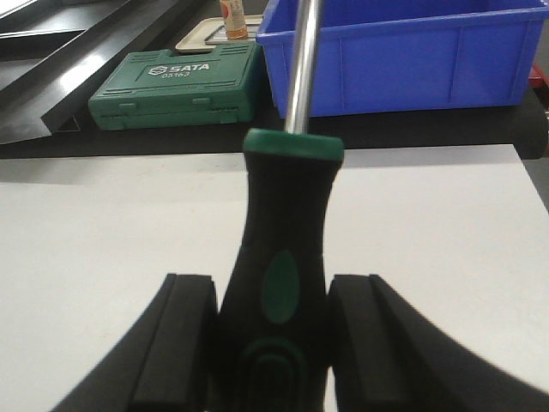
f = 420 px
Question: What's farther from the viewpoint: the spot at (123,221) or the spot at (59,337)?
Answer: The spot at (123,221)

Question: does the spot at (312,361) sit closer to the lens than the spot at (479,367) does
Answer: Nope

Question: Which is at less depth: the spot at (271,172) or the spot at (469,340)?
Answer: The spot at (271,172)

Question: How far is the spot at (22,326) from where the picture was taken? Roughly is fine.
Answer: 58 centimeters

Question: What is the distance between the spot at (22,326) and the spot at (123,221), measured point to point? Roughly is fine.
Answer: 22 centimeters

